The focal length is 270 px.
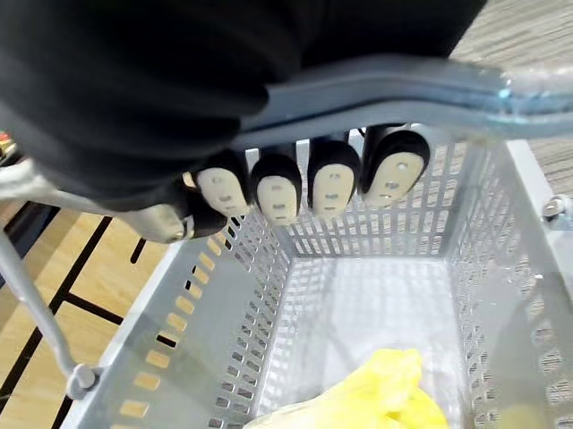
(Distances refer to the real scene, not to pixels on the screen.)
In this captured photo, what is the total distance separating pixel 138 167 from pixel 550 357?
0.545ft

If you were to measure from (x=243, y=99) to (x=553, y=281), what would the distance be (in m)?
0.139

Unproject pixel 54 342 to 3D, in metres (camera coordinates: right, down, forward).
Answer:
(-0.138, 0.073, 0.165)

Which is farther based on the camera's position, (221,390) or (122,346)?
(221,390)

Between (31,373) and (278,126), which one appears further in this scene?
(31,373)

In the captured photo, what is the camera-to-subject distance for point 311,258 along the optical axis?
15.32 inches

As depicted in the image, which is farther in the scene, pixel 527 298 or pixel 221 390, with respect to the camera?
pixel 221 390

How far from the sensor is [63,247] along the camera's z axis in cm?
49.2

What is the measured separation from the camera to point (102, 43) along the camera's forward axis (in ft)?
0.137

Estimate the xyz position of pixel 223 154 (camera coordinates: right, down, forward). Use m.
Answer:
(-0.016, -0.020, 0.078)

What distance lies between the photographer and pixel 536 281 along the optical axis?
0.120m

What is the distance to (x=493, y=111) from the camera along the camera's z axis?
61 millimetres

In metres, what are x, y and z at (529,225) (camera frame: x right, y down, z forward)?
(0.119, 0.001, 0.128)

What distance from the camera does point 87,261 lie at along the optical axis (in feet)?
1.730

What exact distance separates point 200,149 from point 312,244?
12.84 inches

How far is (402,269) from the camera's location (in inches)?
13.37

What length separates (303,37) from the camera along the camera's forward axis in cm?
5.3

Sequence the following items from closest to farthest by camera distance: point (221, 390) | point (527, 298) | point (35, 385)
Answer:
point (527, 298), point (221, 390), point (35, 385)

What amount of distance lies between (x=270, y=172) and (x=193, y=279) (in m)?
0.173

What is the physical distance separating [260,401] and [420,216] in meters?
0.267

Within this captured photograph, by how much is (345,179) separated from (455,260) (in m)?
0.273

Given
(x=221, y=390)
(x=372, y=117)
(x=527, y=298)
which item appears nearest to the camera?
(x=372, y=117)

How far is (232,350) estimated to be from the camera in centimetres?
27.4
